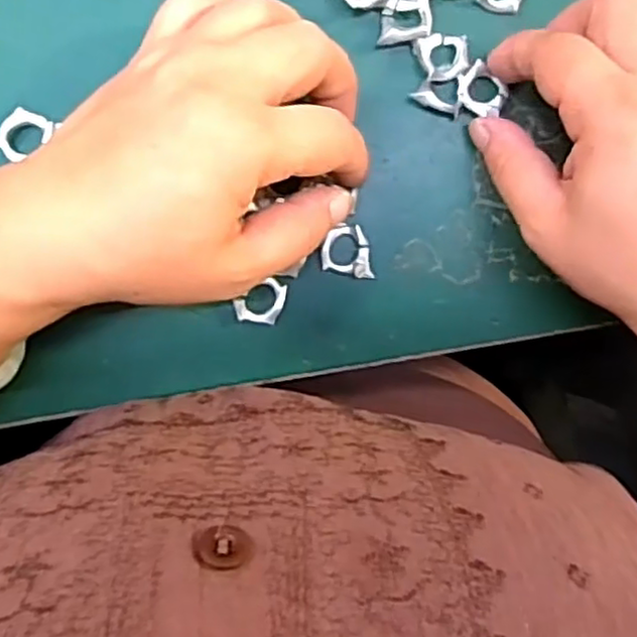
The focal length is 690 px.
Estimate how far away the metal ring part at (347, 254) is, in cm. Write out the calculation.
Endpoints: (353, 222), (353, 278)
Real size ≈ 2.3 cm
Size in pixels = 278 - 222 = 56 px
Depth = focal length · real size / size in pixels = 690 · 2.3 / 56 = 28.3 cm
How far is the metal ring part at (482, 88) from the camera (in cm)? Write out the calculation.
Endpoints: (460, 76), (498, 115)
Real size ≈ 2.2 cm
Size in pixels = √((498 - 460)² + (115 - 76)²) = 54 px
Depth = focal length · real size / size in pixels = 690 · 2.2 / 54 = 28.1 cm
